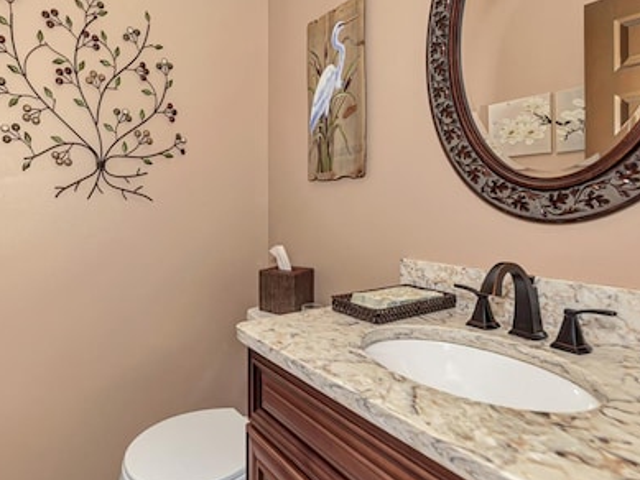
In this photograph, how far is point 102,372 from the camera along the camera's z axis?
5.01ft

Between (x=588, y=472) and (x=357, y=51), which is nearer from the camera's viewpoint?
(x=588, y=472)

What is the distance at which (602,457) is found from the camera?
54 cm

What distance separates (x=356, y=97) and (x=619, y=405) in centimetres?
108

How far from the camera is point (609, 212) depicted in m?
0.93

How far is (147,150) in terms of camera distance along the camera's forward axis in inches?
60.8

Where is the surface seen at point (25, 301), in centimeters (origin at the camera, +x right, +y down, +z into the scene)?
(-106, 22, 133)

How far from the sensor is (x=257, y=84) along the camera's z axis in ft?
6.09

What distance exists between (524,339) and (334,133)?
902mm

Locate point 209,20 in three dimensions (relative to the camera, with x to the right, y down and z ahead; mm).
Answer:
(-499, -982, 1682)

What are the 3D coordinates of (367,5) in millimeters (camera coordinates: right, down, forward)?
(151, -809, 1378)

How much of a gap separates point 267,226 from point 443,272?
963 mm

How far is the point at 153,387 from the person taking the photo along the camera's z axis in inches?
65.6

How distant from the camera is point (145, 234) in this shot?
1.58 m

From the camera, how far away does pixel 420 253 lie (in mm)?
1293

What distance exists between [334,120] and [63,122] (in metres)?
1.01

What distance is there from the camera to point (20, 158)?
1272mm

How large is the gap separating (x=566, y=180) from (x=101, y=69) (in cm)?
152

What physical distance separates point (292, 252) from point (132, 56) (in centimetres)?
105

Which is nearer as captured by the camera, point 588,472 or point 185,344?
point 588,472

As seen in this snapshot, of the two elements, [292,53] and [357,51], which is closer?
[357,51]

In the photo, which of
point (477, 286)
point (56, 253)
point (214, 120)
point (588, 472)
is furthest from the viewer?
point (214, 120)

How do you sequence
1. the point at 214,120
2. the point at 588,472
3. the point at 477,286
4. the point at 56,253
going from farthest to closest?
the point at 214,120 > the point at 56,253 > the point at 477,286 > the point at 588,472
